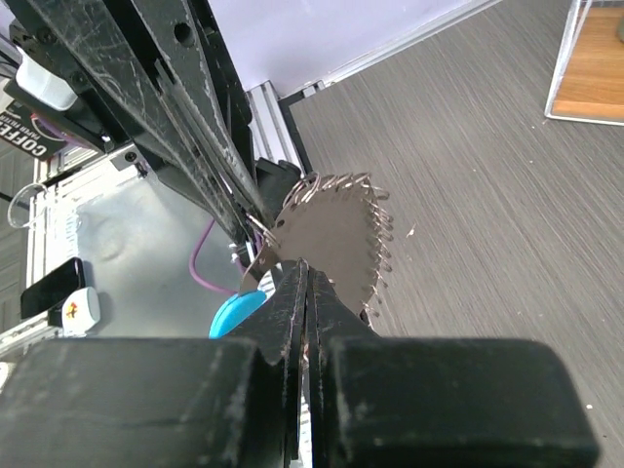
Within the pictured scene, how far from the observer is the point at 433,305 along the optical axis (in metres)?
0.490

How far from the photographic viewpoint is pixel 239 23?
61.4 centimetres

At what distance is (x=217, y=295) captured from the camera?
59.4cm

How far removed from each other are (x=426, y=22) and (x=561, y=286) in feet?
1.710

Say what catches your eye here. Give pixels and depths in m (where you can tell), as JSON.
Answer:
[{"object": "keys", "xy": [334, 237], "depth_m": 0.186}, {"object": "thin keyring", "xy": [263, 229]}]

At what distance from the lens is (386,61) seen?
2.157 feet

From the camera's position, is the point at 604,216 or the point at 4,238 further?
the point at 4,238

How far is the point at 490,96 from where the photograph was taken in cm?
57.0

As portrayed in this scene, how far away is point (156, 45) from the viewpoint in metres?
0.146

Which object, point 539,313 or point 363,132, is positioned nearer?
point 539,313

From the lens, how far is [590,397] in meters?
0.405

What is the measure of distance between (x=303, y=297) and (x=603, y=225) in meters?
0.498

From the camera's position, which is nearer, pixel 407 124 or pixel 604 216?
pixel 604 216

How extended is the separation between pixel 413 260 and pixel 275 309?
1.458 feet

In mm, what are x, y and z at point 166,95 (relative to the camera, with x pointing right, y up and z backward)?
(-57, 54, -148)

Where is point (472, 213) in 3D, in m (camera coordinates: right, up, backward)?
(0.216, 0.028, -0.517)

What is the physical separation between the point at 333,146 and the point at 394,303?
276 millimetres

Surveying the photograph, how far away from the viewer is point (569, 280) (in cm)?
45.0
